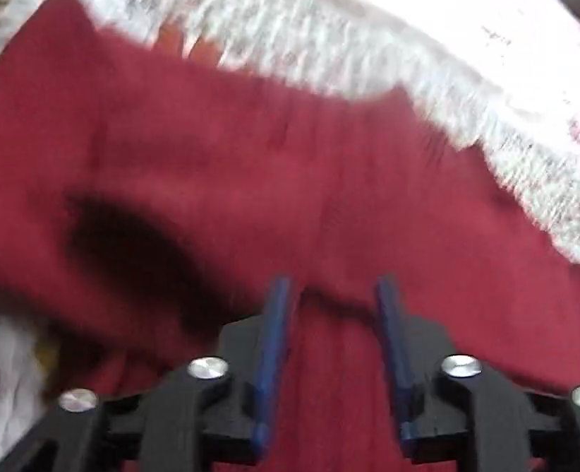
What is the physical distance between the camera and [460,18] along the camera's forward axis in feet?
2.009

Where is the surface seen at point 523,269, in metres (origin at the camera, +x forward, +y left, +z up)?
(0.368, -0.219, -0.038)

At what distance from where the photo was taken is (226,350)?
9.3 centimetres

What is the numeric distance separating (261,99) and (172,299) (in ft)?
0.543

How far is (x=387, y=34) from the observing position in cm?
45.6

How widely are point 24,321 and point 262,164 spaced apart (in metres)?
0.167

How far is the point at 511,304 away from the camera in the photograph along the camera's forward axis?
1.098 feet

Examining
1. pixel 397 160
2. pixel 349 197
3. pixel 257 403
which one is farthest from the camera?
pixel 397 160

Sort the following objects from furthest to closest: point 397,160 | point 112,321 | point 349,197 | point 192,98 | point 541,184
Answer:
point 541,184, point 397,160, point 349,197, point 192,98, point 112,321

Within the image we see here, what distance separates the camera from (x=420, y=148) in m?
0.364

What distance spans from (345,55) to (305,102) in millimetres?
116

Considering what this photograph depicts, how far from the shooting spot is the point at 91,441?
6.5 centimetres

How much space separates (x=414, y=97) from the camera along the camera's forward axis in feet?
1.344

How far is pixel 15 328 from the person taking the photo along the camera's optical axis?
0.507 feet

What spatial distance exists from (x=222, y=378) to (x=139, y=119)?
188mm

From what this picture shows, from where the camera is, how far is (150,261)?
0.189 meters

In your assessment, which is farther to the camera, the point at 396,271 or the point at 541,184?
the point at 541,184

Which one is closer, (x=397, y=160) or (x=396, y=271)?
(x=396, y=271)

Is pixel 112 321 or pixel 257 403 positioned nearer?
pixel 257 403

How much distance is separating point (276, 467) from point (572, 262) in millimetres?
417

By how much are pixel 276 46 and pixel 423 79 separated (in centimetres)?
18.4

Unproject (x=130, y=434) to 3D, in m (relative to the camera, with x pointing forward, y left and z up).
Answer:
(0.072, 0.030, -0.038)

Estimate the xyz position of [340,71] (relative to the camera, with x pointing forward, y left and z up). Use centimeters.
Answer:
(38.1, -4.6, 15.2)
